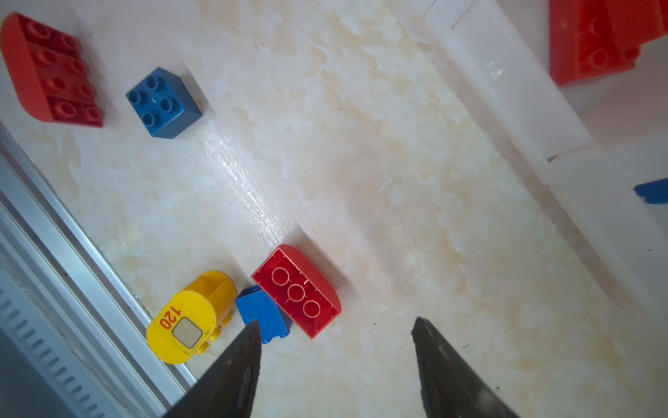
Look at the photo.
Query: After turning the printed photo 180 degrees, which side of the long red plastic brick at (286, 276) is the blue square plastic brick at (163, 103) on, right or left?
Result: Right
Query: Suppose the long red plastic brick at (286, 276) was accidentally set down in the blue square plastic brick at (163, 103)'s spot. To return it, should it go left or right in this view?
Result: Right
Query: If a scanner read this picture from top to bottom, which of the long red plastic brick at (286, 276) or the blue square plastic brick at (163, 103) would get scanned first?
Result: The blue square plastic brick
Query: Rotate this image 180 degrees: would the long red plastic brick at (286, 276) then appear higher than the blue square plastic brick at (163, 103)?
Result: Yes
